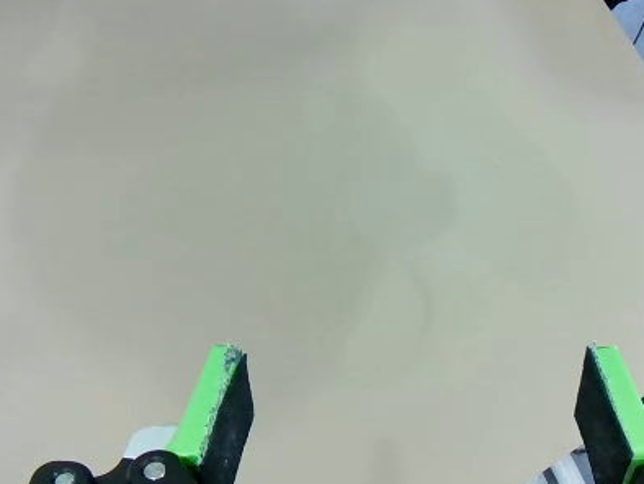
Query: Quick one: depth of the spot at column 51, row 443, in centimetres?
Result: 27.9 centimetres.
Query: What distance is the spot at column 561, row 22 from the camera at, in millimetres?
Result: The camera is 446 millimetres from the spot at column 561, row 22.
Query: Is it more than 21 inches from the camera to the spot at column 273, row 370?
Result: No.
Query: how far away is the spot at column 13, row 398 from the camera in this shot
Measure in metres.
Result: Roughly 0.282 metres.
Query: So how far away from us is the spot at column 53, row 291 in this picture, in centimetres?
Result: 30.4 centimetres, roughly.
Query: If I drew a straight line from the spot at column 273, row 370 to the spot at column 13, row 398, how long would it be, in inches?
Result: Just about 5.7 inches.
